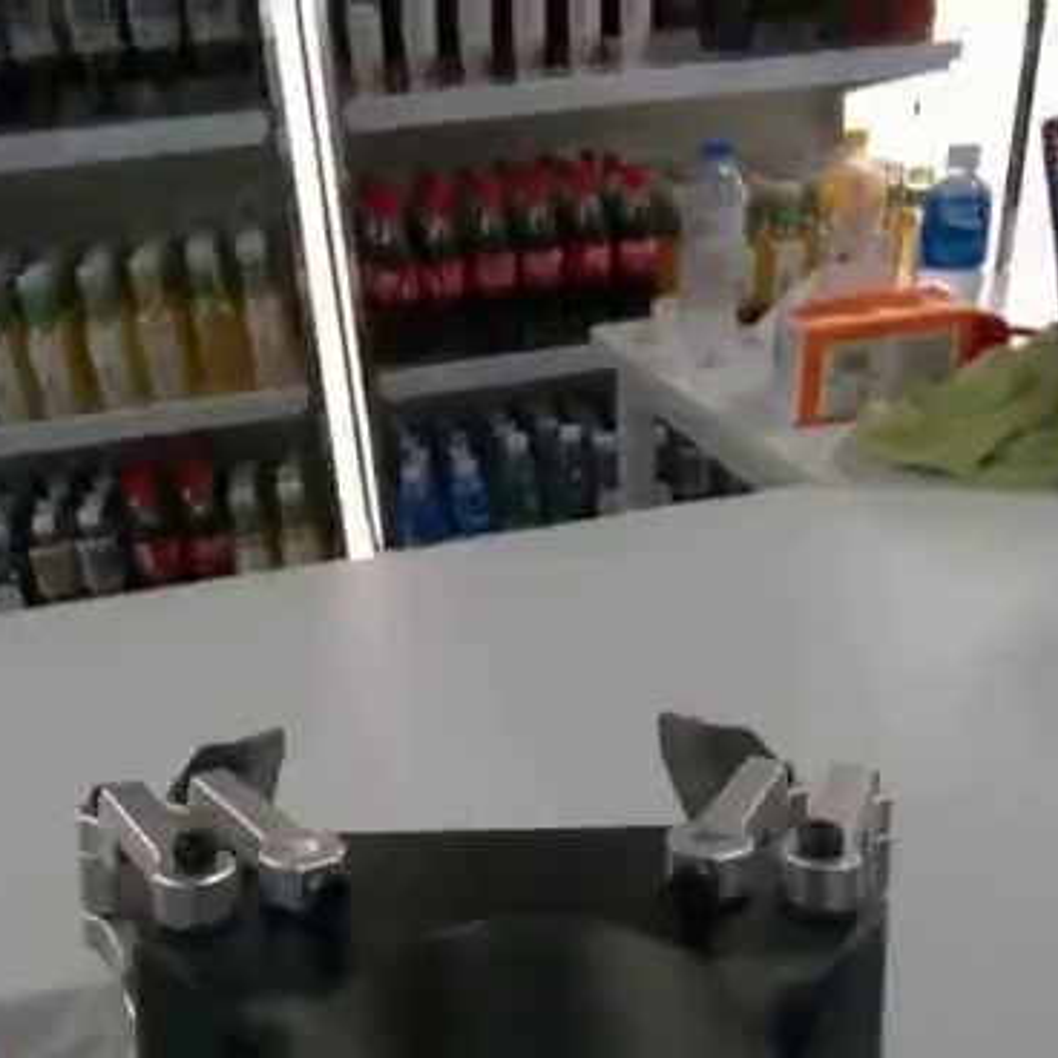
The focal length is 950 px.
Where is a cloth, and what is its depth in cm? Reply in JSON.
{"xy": [981, 426], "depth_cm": 67.7}
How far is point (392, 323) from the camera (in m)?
1.35
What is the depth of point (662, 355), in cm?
106.7
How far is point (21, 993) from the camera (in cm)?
34.1
